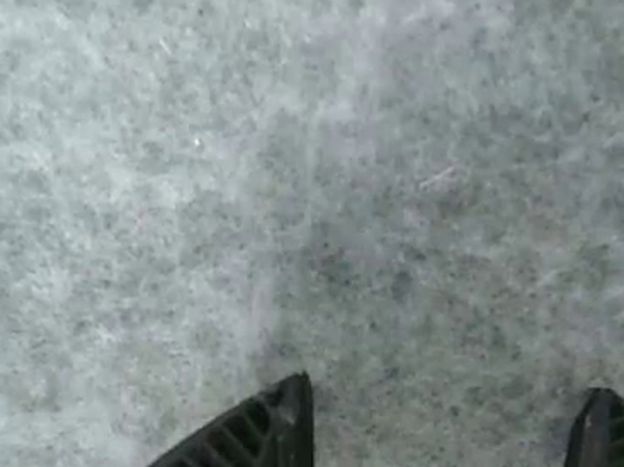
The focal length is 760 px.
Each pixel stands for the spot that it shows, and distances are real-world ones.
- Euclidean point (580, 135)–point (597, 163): 0.5cm
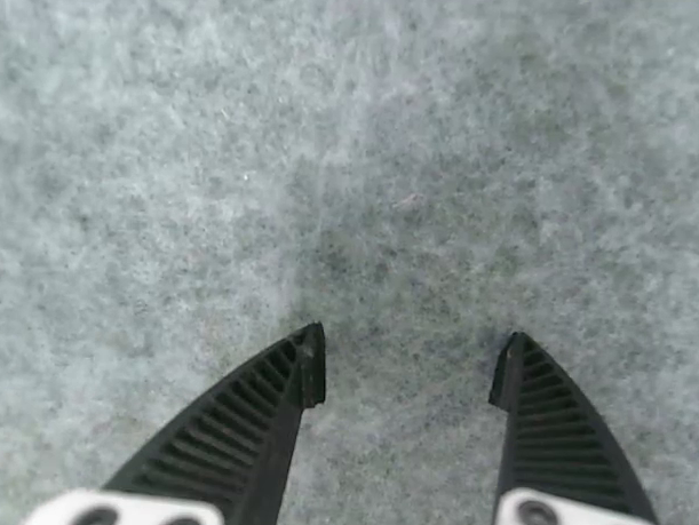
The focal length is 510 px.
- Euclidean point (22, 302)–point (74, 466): 4.3cm
